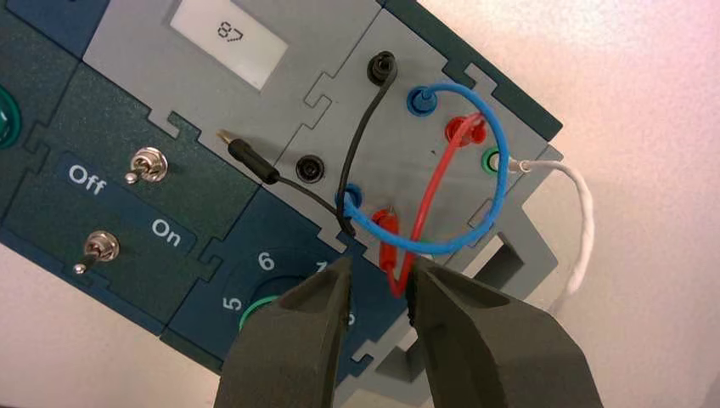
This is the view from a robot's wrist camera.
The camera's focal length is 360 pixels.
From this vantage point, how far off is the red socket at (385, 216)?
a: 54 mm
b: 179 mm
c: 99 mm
b
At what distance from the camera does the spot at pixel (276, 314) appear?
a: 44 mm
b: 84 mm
b
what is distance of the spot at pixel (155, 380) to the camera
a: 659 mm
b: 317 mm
b
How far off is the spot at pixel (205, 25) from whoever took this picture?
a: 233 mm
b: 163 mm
b
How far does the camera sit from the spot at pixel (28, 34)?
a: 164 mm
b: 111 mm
a
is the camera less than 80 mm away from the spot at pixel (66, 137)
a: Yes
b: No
b
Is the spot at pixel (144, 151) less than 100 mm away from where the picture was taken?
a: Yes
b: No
b
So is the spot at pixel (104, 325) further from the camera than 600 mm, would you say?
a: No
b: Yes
a
